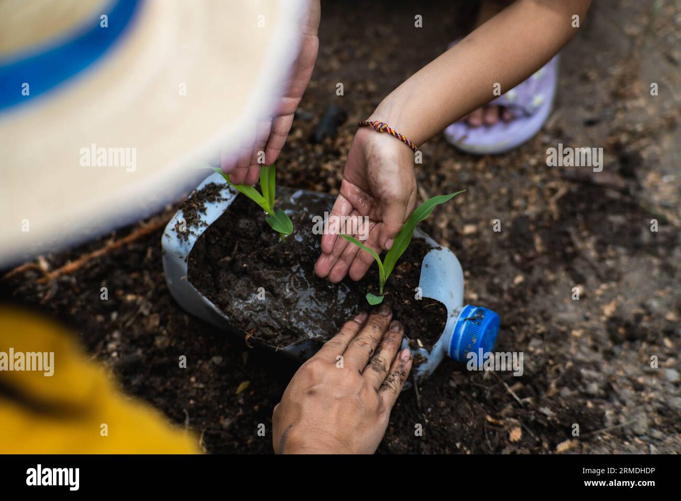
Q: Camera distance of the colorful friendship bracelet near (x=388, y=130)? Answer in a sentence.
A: The z-distance from the camera to the colorful friendship bracelet near (x=388, y=130) is 515 mm.
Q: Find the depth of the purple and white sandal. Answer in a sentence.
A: Relative to the camera, the purple and white sandal sits at a depth of 733 mm.
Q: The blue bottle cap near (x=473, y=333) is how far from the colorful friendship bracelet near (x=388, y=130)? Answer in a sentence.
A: The estimated distance from the blue bottle cap near (x=473, y=333) to the colorful friendship bracelet near (x=388, y=130) is 171 mm.
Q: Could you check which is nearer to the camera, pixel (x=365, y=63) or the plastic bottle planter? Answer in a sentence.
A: Of pixel (x=365, y=63) and the plastic bottle planter, the lower depth value goes to the plastic bottle planter.
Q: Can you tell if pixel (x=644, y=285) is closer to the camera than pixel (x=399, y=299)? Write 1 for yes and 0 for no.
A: 0
